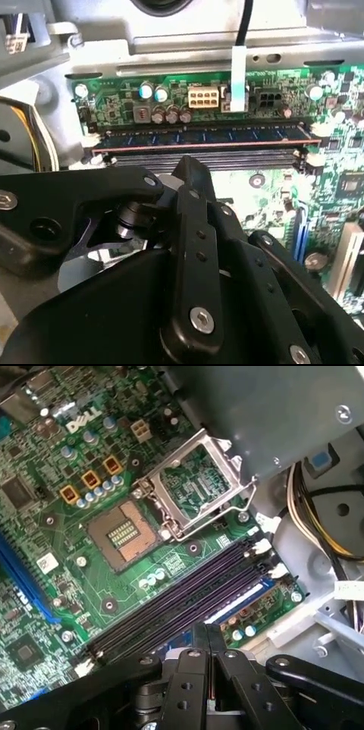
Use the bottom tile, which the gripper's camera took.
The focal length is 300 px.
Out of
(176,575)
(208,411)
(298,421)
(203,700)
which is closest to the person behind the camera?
(203,700)

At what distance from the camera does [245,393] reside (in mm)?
140

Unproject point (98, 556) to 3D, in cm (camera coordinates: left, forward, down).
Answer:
(6.1, 22.0, 0.6)

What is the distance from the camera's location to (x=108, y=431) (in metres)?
0.215

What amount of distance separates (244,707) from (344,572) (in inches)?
7.04

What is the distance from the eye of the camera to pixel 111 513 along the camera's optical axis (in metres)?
0.216

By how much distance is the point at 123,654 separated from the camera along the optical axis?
218 millimetres

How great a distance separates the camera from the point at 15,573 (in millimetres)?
210

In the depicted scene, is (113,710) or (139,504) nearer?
(113,710)

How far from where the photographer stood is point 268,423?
13.9 cm

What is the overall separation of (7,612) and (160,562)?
0.385ft

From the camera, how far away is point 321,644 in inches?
8.57

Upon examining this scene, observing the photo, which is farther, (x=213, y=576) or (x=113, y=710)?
(x=213, y=576)

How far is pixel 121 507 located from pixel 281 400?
132 mm

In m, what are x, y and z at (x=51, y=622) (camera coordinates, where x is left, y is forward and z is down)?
(0.096, 0.221, 0.055)

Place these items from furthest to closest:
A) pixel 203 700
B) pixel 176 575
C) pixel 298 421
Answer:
pixel 176 575 → pixel 298 421 → pixel 203 700

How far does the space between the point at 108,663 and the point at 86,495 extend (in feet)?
0.405

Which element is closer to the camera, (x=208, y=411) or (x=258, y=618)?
(x=208, y=411)

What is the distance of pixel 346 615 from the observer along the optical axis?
228 mm

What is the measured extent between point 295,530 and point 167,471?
10.8 cm

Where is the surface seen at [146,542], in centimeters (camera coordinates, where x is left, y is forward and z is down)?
(2.6, 21.8, -0.4)

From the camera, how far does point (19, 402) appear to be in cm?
20.0

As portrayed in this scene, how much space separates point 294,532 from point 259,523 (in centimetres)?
2.9
